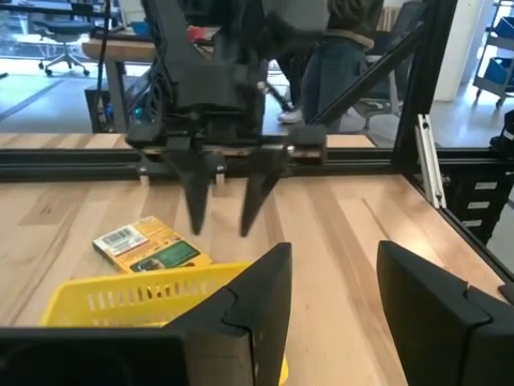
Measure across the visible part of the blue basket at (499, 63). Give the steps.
True size: about 37.4 cm
Opposite edges: (505, 58), (505, 91)
Apparent size = 91 - 58 = 33 px
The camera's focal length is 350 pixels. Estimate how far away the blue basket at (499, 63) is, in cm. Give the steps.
Depth = focal length * true size / apparent size = 350 * 37.4 / 33 = 396.7 cm
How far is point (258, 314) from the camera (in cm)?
6.2
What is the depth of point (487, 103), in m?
4.36
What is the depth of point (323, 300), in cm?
34.2
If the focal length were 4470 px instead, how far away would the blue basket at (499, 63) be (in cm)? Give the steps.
Depth = focal length * true size / apparent size = 4470 * 37.4 / 33 = 5066.0 cm
